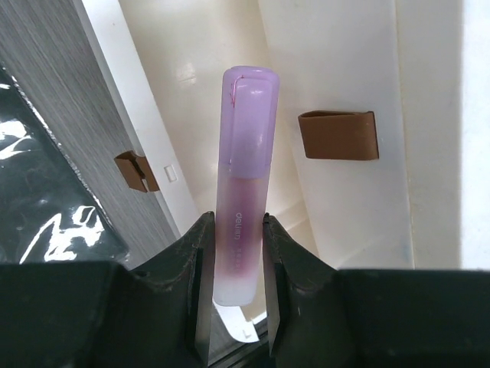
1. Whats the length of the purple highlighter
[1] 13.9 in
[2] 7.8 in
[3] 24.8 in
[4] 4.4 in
[4]
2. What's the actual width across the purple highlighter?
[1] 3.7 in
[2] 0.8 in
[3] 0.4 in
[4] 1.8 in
[2]
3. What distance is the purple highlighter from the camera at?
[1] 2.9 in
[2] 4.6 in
[2]
